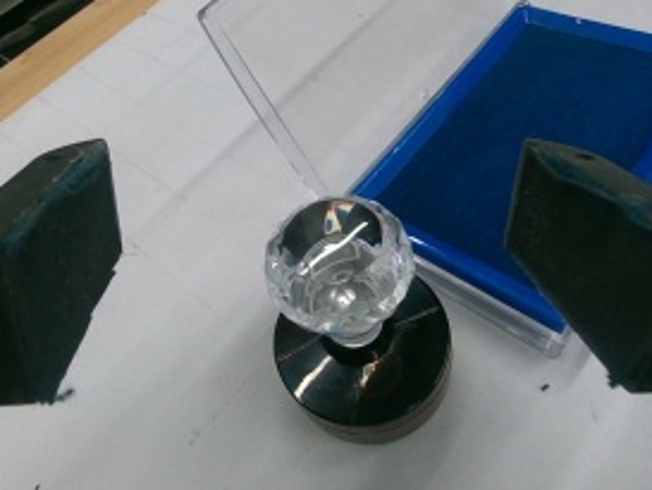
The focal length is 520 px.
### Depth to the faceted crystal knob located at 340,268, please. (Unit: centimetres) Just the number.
11.7

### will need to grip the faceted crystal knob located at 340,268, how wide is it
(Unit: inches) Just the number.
1.2

